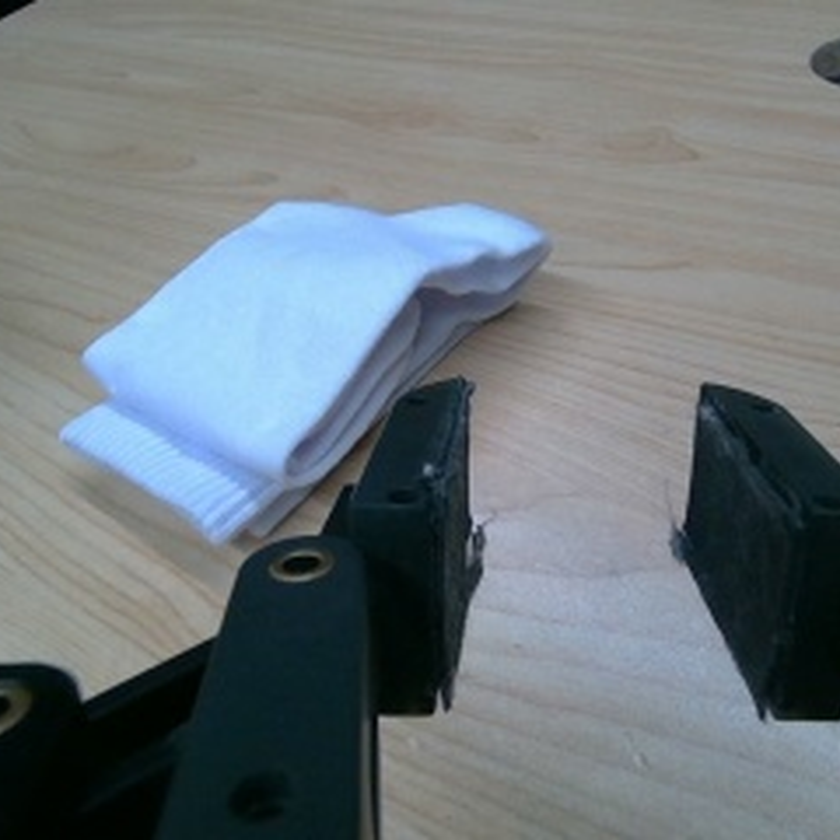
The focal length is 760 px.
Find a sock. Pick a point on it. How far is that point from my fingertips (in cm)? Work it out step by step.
Where the fingertips would meet: at (580, 464), depth ≈ 11.2 cm
Sock: at (288, 344), depth ≈ 19.6 cm
Ahead = object depth − fingertip depth = 19.6 − 11.2 = 8.4 cm
Right of the fingertips ≈ -6.8 cm
Down from the fingertips ≈ -2.6 cm
Straight-line distance = √(ahead² + right² + down²) = √(8.4² + (-6.8)² + (-2.6)²) = 11.1 cm
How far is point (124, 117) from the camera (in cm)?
38.5
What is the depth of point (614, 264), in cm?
25.3
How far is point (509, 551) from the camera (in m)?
0.186
